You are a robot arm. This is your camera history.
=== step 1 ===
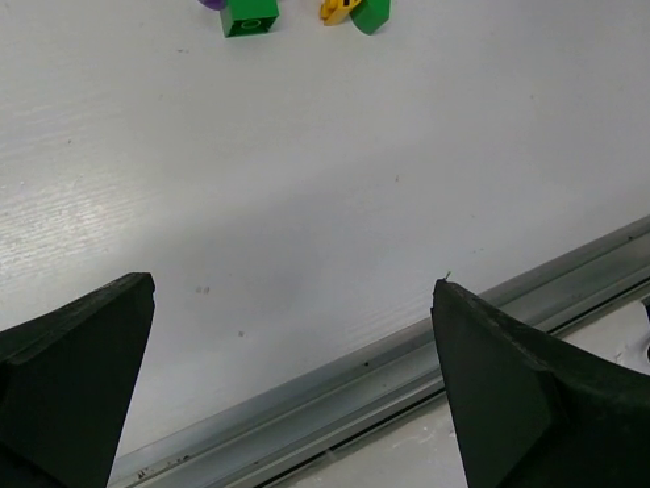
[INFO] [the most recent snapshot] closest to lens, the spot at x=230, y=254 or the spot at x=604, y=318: the spot at x=230, y=254
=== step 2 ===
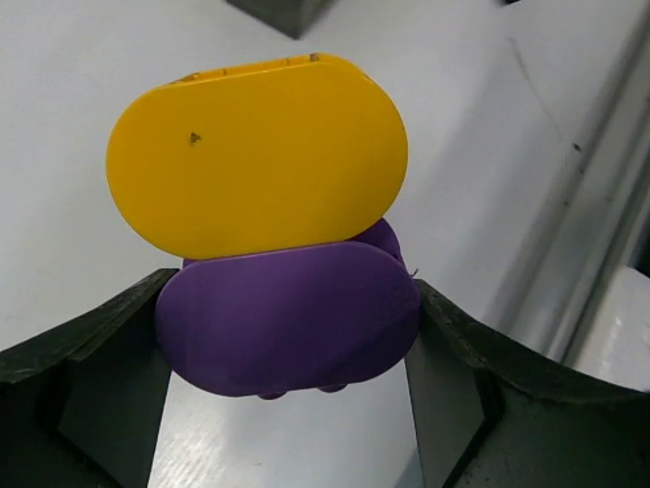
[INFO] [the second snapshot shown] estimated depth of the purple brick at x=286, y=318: 12.3 cm
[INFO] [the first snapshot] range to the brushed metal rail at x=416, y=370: 41.0 cm
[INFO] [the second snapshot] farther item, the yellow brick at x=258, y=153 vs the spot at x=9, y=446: the yellow brick at x=258, y=153
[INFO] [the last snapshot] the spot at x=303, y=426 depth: 31.8 cm
